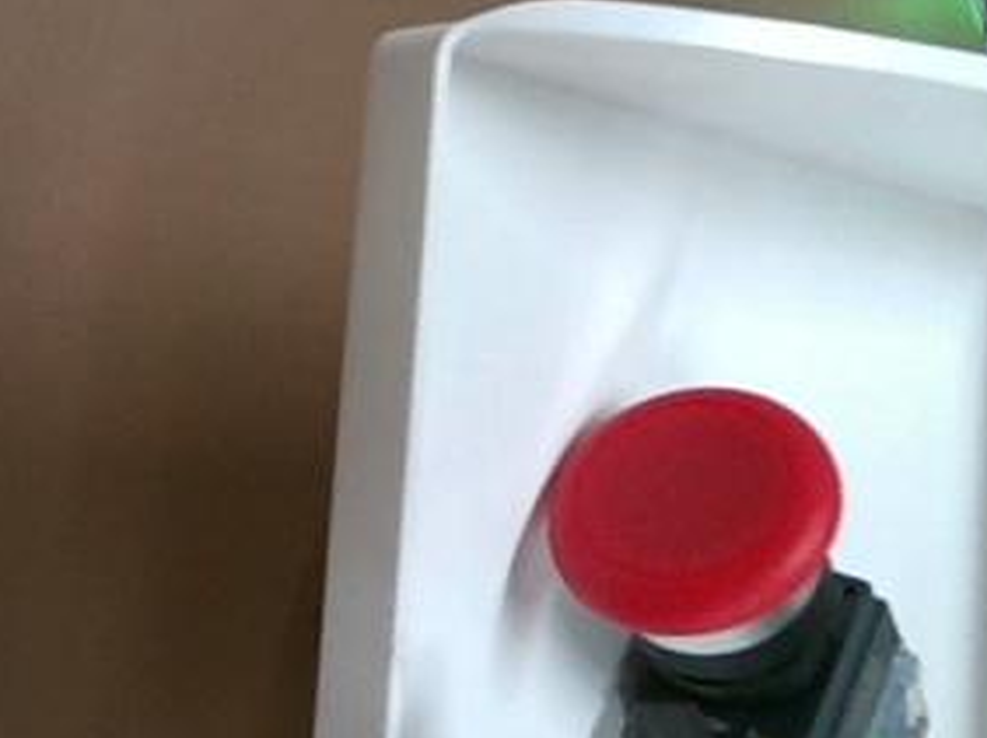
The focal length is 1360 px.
Q: To grasp the red cap near <698, 508>, what opening width is needed?
A: 1.6 in.
Q: Report the depth value at the red cap near <698, 508>.
A: 7.8 in.
